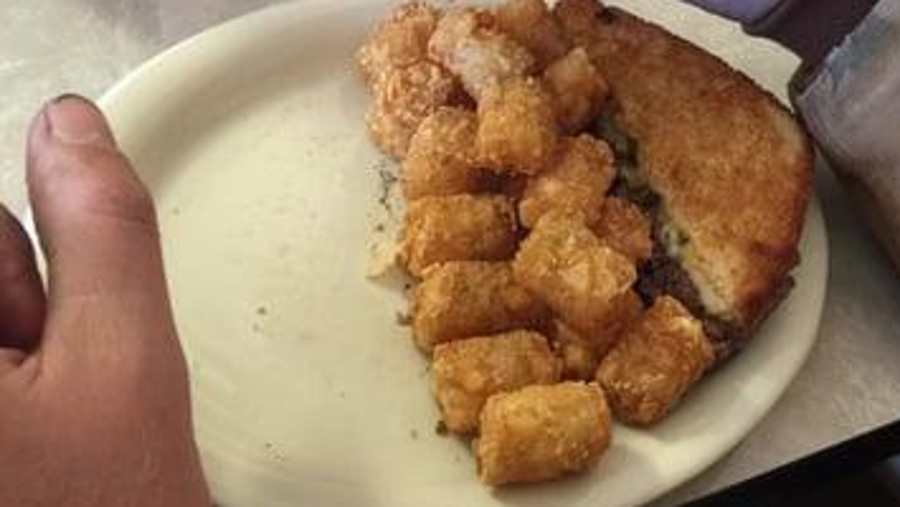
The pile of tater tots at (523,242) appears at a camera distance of 476 millimetres.
